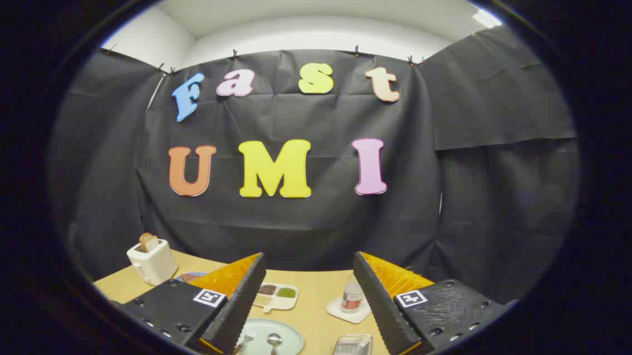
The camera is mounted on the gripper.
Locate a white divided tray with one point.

(277, 296)

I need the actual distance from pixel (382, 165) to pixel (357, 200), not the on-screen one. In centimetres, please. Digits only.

23.1

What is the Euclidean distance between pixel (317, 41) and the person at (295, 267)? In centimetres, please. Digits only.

not in the image

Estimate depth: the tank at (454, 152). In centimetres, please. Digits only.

tank not found

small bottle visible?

yep

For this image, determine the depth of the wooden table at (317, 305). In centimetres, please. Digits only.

43.6

